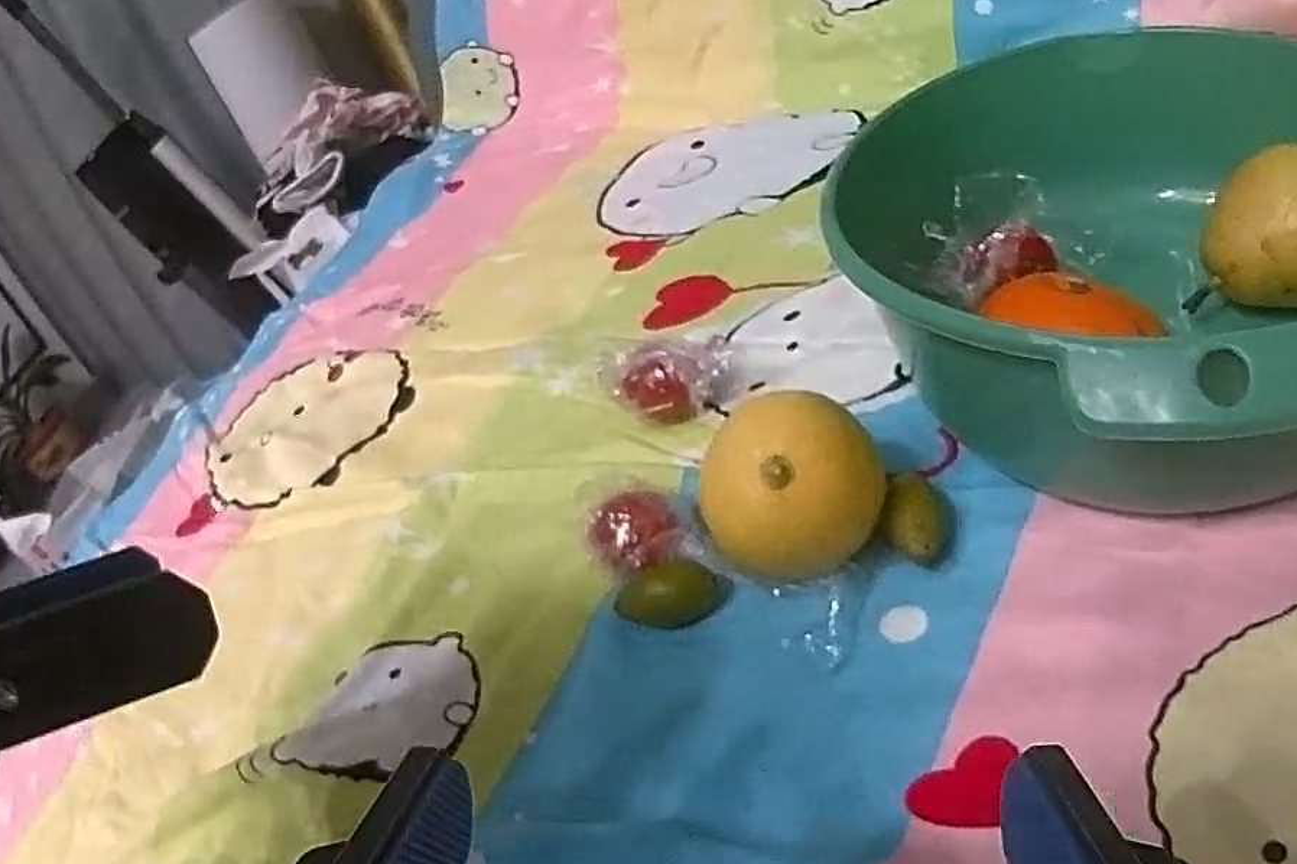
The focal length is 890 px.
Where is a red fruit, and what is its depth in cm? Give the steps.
Location: (639, 522)
Opposite edges: (592, 550), (675, 509)
Size in pixels = sqrt((675 - 592)^2 + (550 - 509)^2) = 93 px
Actual size ≈ 3.0 cm
Distance = focal length * actual size / size in pixels = 890 * 3.0 / 93 = 28.7 cm
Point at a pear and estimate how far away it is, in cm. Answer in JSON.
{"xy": [1289, 229], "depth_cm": 23.7}
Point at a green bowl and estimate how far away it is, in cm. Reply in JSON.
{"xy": [1127, 132], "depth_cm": 30.5}
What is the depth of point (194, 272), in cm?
124.3
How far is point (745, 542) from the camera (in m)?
0.239
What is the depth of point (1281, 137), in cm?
26.5
